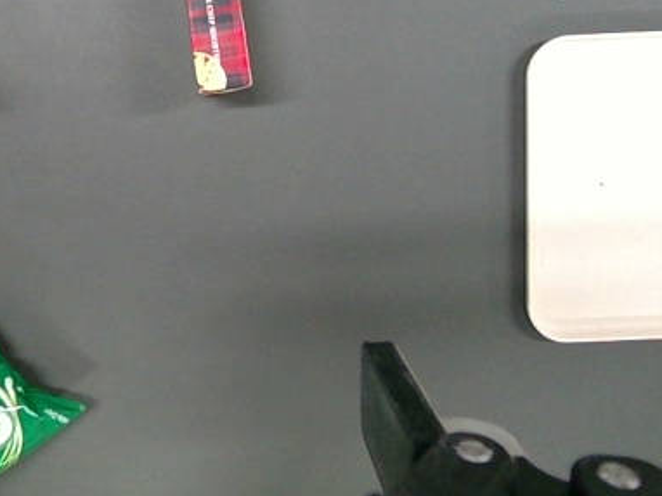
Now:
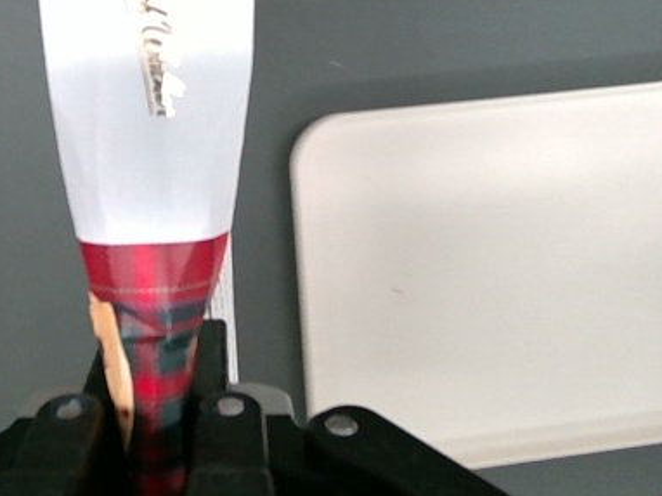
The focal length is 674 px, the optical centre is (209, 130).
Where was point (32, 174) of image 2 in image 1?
[317, 55]
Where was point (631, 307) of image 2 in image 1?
out of view
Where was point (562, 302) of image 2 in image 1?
out of view
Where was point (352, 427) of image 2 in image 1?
on the gripper
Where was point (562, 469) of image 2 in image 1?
out of view
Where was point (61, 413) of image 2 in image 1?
on the gripper
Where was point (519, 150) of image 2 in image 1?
out of view
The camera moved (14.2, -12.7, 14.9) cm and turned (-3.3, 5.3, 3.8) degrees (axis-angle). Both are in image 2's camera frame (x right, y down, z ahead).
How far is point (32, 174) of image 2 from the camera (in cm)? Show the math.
Match in image 1: (317, 55)
Lens distortion: small
Corrected for the turn = (317, 55) rotated by (3.3, -5.3, -3.8) degrees = (248, 11)
Shift in x = 248 - 32 = 216 px
Pixels from centre = 248 - 209 = 39 px
Depth = (focal length * move right - pixels from centre * move ahead) / shift = (674 * 14.2 - 39 * 14.9) / 216 = (9570.8 - 581.1) / 216 = 8989.7 / 216 = 41.6 cm
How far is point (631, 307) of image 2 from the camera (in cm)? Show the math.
Match in image 1: out of view, so can't triangulate
Depth: about 46.8 cm
